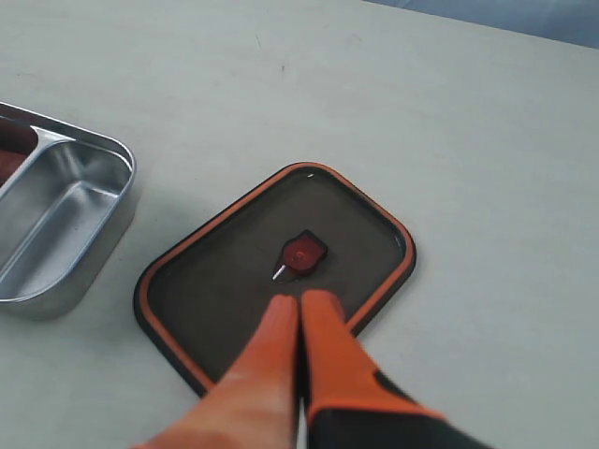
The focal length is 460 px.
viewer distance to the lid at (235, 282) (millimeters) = 375
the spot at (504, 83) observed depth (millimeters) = 579
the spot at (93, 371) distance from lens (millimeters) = 327
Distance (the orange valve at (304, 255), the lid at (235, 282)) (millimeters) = 61
